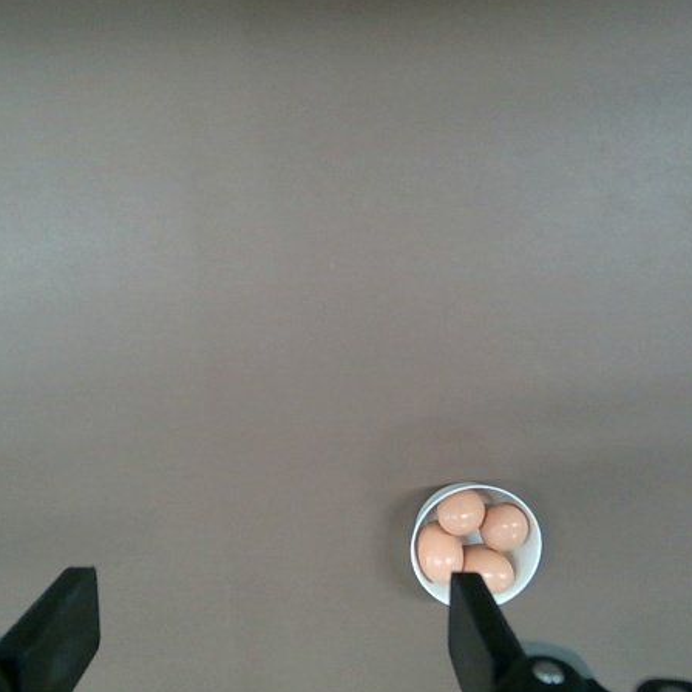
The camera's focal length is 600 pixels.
L/R offset from the jaws to the top egg located at x=461, y=512: 142 millimeters to the right
the top egg located at x=461, y=512 along-axis offset from fingertips: 360 millimeters
